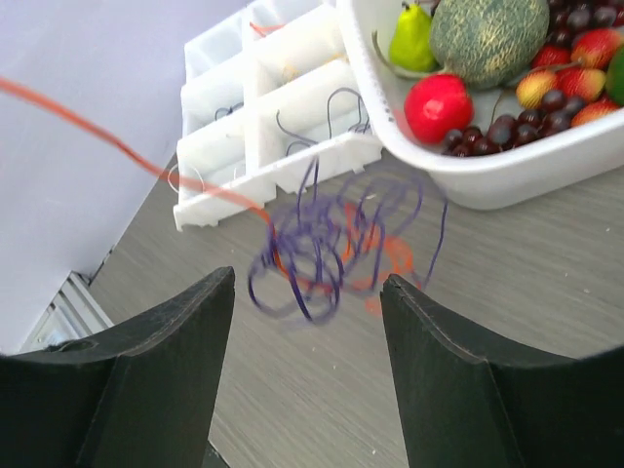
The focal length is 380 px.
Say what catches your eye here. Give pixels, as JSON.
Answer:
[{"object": "taut orange cable", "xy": [98, 131]}]

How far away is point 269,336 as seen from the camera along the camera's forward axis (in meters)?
0.493

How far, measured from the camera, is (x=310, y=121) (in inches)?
22.37

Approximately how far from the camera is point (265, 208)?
574mm

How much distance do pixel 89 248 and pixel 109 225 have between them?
0.060 metres

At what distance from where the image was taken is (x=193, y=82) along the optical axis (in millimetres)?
643

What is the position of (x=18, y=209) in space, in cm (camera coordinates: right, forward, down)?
(-51.0, 65.2, -4.2)

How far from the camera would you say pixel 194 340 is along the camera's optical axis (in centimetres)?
10.1

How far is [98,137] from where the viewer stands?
699 millimetres

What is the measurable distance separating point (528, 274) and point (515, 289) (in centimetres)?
2.0

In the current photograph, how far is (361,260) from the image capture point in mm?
470

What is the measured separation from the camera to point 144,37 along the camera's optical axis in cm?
68.7

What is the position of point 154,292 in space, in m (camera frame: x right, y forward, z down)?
(-0.262, 0.627, 0.096)

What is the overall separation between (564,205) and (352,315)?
0.253m

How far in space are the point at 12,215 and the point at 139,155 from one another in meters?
0.242

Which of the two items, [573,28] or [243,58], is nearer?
[573,28]

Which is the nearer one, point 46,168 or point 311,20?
point 311,20
